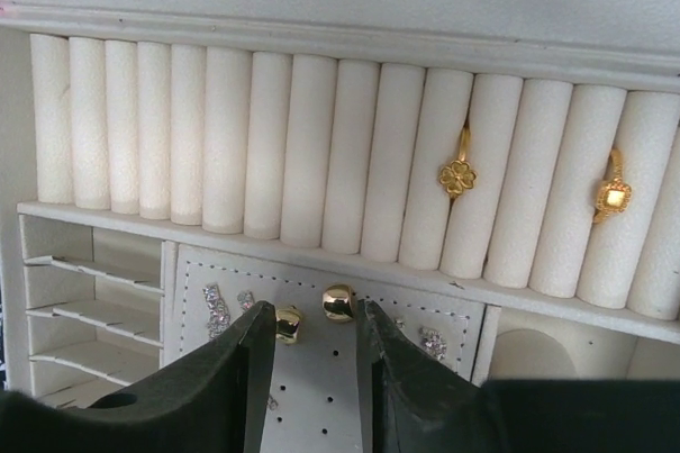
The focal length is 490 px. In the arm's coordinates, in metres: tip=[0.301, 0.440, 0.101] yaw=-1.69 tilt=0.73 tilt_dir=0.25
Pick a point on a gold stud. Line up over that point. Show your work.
Gold stud: pixel (338, 295)
Spot straight below the gripper: (318, 306)
Error right in the picture ≈ 0.007 m
Error up in the picture ≈ 0.004 m
Picture right, in the arm's axes = (cos(yaw), sin(yaw)) = (cos(-1.69), sin(-1.69)) = (-0.119, -0.993)
Picture up, in the arm's axes = (-sin(yaw), cos(yaw)) = (0.993, -0.119)
Move = error right × picture right + error up × picture up = 0.007 × (-0.119, -0.993) + 0.004 × (0.993, -0.119) = (0.003, -0.007) m
New position = tip + move = (0.301, 0.440) + (0.003, -0.007) = (0.304, 0.433) m
Distance to move = √(0.003² + (-0.007)²) = 0.008 m
Already lined up (within 0.02 m)? 0.008 < 0.02, so yes
